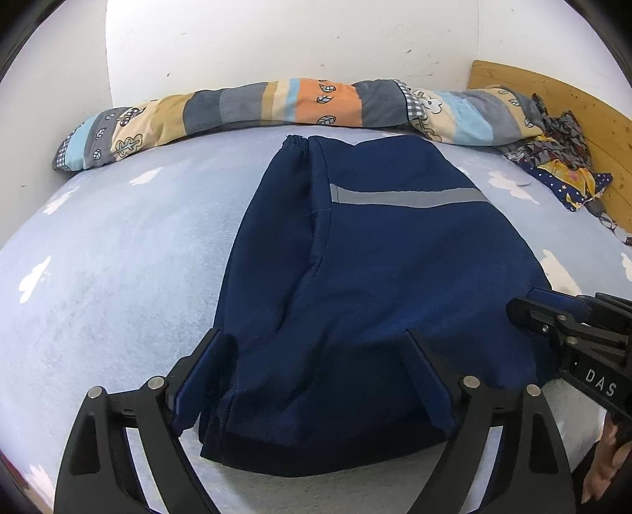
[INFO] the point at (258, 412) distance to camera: 0.082 meters.
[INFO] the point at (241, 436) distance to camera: 0.076 meters.
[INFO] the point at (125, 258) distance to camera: 0.193 meters.
